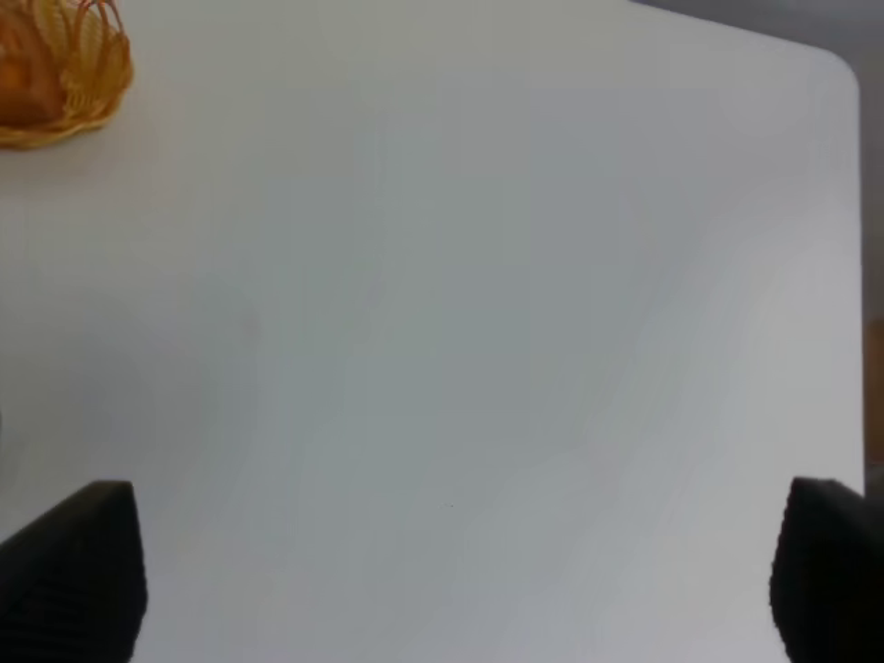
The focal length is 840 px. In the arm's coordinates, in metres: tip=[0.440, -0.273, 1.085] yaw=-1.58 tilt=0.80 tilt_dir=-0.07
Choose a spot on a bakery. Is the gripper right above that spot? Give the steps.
Bakery: pixel (25, 86)
Spot straight below the gripper: (382, 653)
Error right in the picture ≈ -0.199 m
Error up in the picture ≈ 0.280 m
Picture right, in the arm's axes = (cos(yaw), sin(yaw)) = (cos(-1.58), sin(-1.58)) = (-0.009, -1.000)
Picture up, in the arm's axes = (-sin(yaw), cos(yaw)) = (1.000, -0.009)
Move = error right · picture right + error up · picture up = -0.199 · (-0.009, -1.000) + 0.280 · (1.000, -0.009) = (0.282, 0.196) m
Goal = tip + move = (0.440, -0.273) + (0.282, 0.196) = (0.722, -0.077) m
Length of the move = √(0.282² + 0.196²) = 0.343 m
Lined up (within 0.02 m)? 0.343 ≥ 0.02, so no
